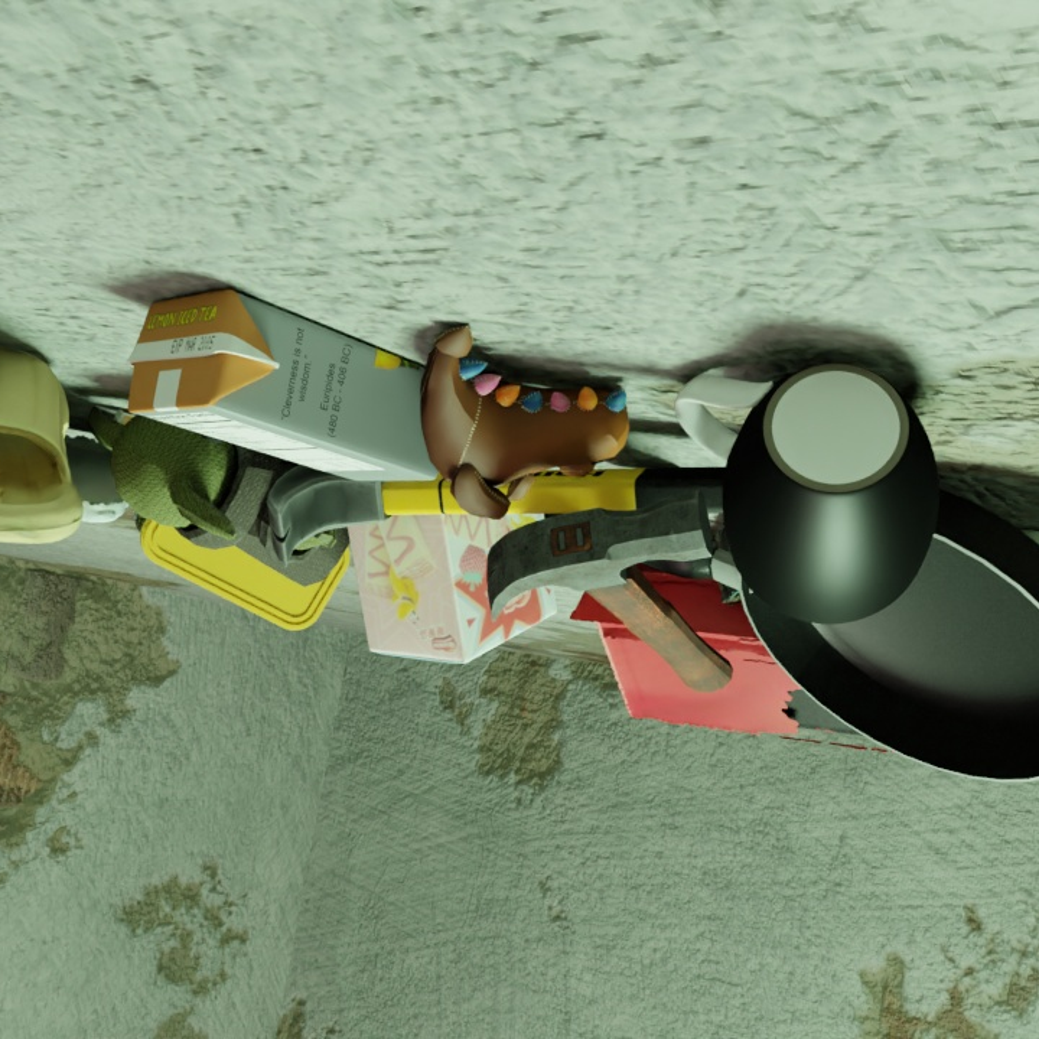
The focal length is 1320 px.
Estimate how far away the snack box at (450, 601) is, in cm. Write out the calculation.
Edges: (357, 588), (551, 589)
Physical size: about 11.6 cm
Size in the image = sqrt((551 - 357)^2 + (589 - 588)^2) = 194 px
Distance = focal length * physical size / size in the image = 1320 * 11.6 / 194 = 78.9 cm
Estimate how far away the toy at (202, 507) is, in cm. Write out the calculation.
Edges: (96, 438), (347, 535)
Physical size: about 15.9 cm
Size in the image = sqrt((347 - 96)^2 + (535 - 438)^2) = 269 px
Distance = focal length * physical size / size in the image = 1320 * 15.9 / 269 = 78.0 cm
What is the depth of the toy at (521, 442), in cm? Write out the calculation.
Edges: (428, 353), (622, 450)
Physical size: about 9.2 cm
Size in the image = sqrt((622 - 428)^2 + (450 - 353)^2) = 217 px
Distance = focal length * physical size / size in the image = 1320 * 9.2 / 217 = 56.0 cm
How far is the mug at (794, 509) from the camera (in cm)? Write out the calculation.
Edges: (680, 424), (922, 424)
Physical size: about 9.4 cm
Size in the image = 922 - 680 = 242 px
Distance = focal length * physical size / size in the image = 1320 * 9.4 / 242 = 51.3 cm
